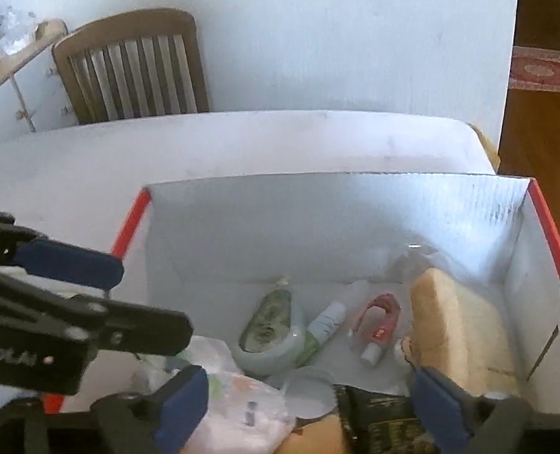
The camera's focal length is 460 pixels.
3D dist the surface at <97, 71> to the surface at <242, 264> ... 1.076 metres.
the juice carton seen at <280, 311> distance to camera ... Juice carton not visible.
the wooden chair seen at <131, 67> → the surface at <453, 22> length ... 0.866 metres.
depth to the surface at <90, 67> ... 1.175 metres.
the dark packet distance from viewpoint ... 0.219 metres.
